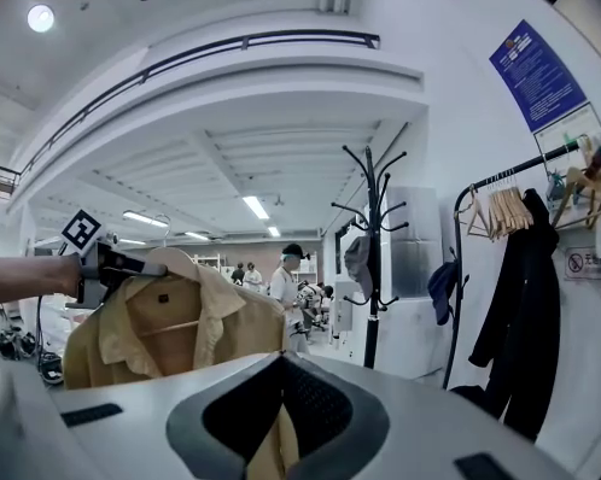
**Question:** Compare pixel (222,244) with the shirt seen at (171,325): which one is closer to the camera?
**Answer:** The shirt seen at (171,325)

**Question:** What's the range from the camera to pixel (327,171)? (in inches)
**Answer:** 109.1 in

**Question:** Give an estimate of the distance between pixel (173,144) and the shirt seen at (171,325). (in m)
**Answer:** 2.292 m

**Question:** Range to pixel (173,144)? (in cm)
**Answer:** 172.7 cm

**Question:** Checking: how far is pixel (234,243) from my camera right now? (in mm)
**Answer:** 4657 mm

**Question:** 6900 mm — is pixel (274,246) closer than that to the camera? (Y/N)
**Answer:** Y

